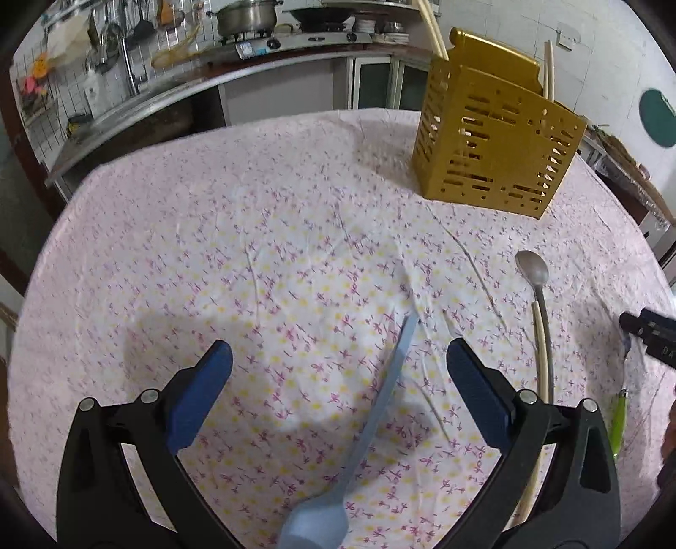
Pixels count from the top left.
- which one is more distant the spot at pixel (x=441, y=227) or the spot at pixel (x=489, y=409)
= spot at pixel (x=441, y=227)
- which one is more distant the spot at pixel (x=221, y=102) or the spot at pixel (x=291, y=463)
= spot at pixel (x=221, y=102)
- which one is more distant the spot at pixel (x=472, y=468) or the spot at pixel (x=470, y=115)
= spot at pixel (x=470, y=115)
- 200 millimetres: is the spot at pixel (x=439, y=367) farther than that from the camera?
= No
